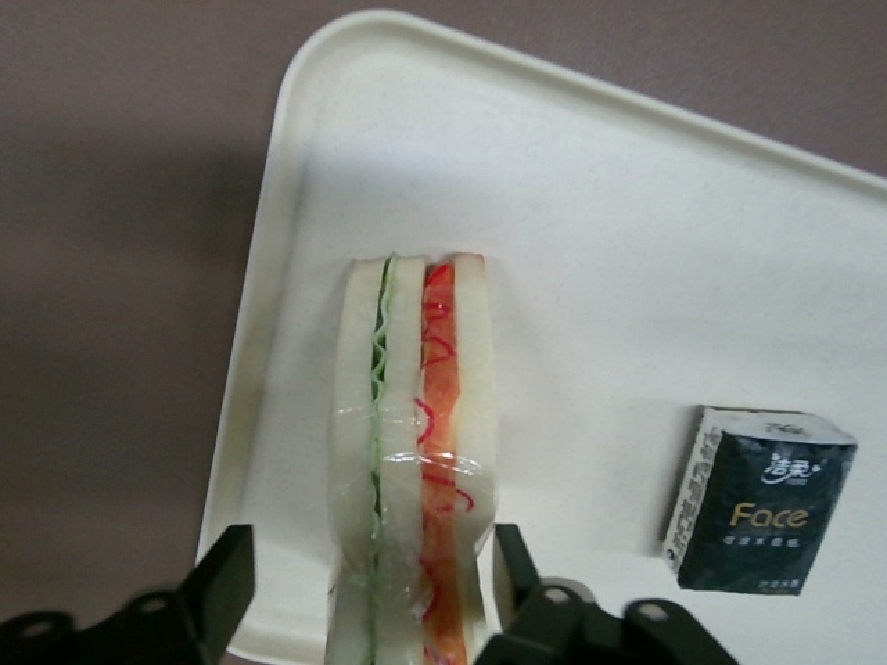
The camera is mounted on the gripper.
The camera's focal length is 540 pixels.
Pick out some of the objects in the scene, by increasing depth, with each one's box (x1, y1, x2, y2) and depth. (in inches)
1. wrapped sandwich: [326, 254, 496, 665], 5.7 in
2. black tissue packet: [664, 407, 857, 596], 7.7 in
3. white plastic tray: [201, 12, 887, 665], 8.0 in

